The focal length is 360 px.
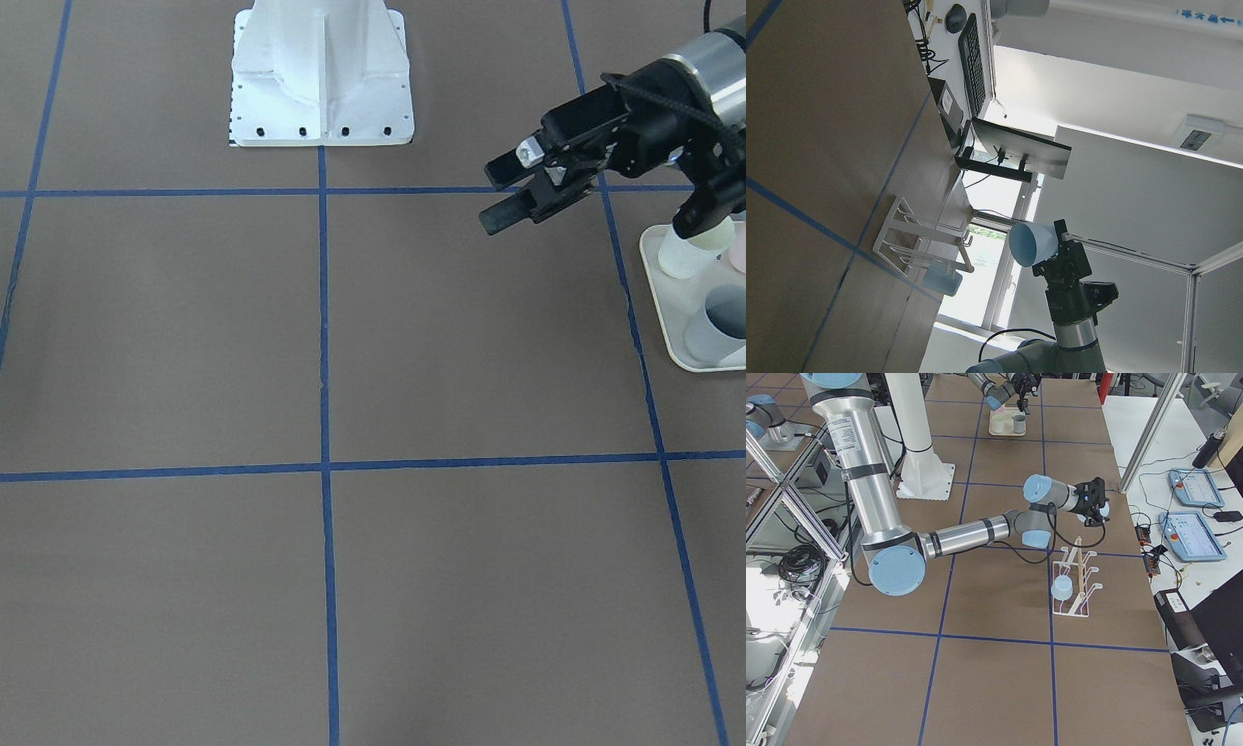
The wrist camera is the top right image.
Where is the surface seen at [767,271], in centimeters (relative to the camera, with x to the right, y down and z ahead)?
(-30.3, 11.1, 48.1)

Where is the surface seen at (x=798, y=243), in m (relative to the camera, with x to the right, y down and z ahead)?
(-0.287, 0.080, 0.527)

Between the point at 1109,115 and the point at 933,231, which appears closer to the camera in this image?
the point at 933,231

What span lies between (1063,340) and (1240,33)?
7.457ft

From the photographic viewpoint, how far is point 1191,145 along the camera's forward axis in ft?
8.448

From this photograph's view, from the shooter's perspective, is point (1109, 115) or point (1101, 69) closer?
point (1101, 69)

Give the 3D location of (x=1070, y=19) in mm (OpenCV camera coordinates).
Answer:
(492, -1103, 2358)

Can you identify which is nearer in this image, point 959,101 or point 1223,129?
point 959,101

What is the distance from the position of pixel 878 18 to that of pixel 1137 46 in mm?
2089

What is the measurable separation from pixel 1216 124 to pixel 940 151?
6.964 ft

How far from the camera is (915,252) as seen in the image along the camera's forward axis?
812 mm

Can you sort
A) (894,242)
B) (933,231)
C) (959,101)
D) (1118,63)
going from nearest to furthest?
1. (933,231)
2. (894,242)
3. (959,101)
4. (1118,63)

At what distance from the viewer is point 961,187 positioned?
1.293m

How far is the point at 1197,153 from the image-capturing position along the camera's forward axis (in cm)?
264.9

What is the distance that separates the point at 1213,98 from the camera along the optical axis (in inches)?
86.87

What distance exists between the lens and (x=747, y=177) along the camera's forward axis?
1.359 feet

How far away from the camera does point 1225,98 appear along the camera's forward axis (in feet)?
7.162

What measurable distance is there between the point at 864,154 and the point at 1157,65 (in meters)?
2.106

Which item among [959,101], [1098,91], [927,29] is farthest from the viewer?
[1098,91]

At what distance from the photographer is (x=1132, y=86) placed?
2329 mm

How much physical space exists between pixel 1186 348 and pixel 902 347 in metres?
0.986

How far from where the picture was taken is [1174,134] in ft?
8.626

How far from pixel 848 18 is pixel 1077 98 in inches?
89.98
